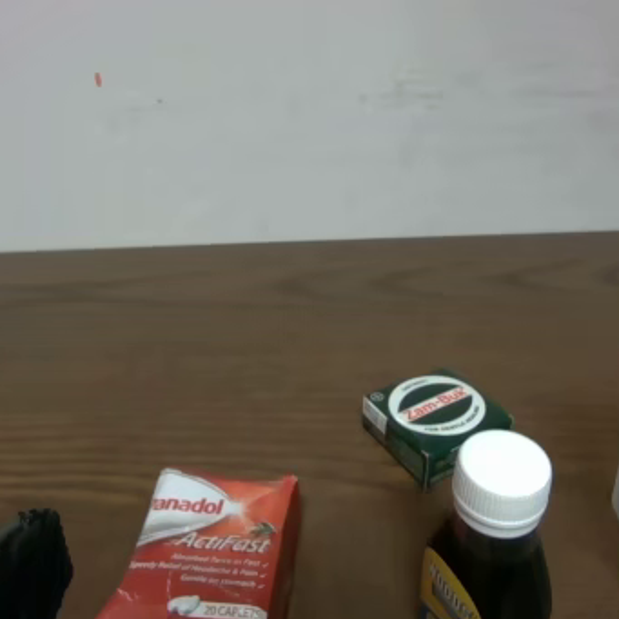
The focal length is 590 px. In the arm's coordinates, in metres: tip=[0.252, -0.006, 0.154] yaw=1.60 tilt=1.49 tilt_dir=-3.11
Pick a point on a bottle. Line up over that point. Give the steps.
Bottle: at (485, 592)
Going straight down, the gripper lands: below the image
Offset right in the image ≈ 0.052 m
Offset up in the image ≈ 0.060 m
Image right, in the arm's axes = (cos(yaw), sin(yaw)) = (cos(1.60), sin(1.60)) = (-0.029, 1.000)
Image up, in the arm's axes = (-sin(yaw), cos(yaw)) = (-1.000, -0.029)
Move = offset right × image right + offset up × image up = 0.052 × (-0.029, 1.000) + 0.060 × (-1.000, -0.029) = (-0.062, 0.050) m
Goal = tip + move = (0.252, -0.006) + (-0.062, 0.050) = (0.190, 0.044) m
Length of the move = √((-0.062)² + 0.050²) = 0.080 m
Lined up before the move (within 0.02 m)? 0.080 ≥ 0.02, so no
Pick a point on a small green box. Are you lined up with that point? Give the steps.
Small green box: at (429, 409)
Going straight down, the gripper lands: below the image
Offset right in the image ≈ 0.056 m
Offset up in the image ≈ 0.207 m
Image right, in the arm's axes = (cos(yaw), sin(yaw)) = (cos(1.60), sin(1.60)) = (-0.029, 1.000)
Image up, in the arm's axes = (-sin(yaw), cos(yaw)) = (-1.000, -0.029)
Move = offset right × image right + offset up × image up = 0.056 × (-0.029, 1.000) + 0.207 × (-1.000, -0.029) = (-0.209, 0.050) m
Goal = tip + move = (0.252, -0.006) + (-0.209, 0.050) = (0.043, 0.044) m
Length of the move = √((-0.209)² + 0.050²) = 0.215 m
Lined up (within 0.02 m)? 0.215 ≥ 0.02, so no
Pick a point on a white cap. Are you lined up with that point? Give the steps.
White cap: at (501, 481)
Going straight down, the gripper lands: below the image
Offset right in the image ≈ 0.053 m
Offset up in the image ≈ 0.066 m
Image right, in the arm's axes = (cos(yaw), sin(yaw)) = (cos(1.60), sin(1.60)) = (-0.029, 1.000)
Image up, in the arm's axes = (-sin(yaw), cos(yaw)) = (-1.000, -0.029)
Move = offset right × image right + offset up × image up = 0.053 × (-0.029, 1.000) + 0.066 × (-1.000, -0.029) = (-0.068, 0.051) m
Goal = tip + move = (0.252, -0.006) + (-0.068, 0.051) = (0.184, 0.045) m
Length of the move = √((-0.068)² + 0.051²) = 0.085 m
Lined up (within 0.02 m)? 0.085 ≥ 0.02, so no
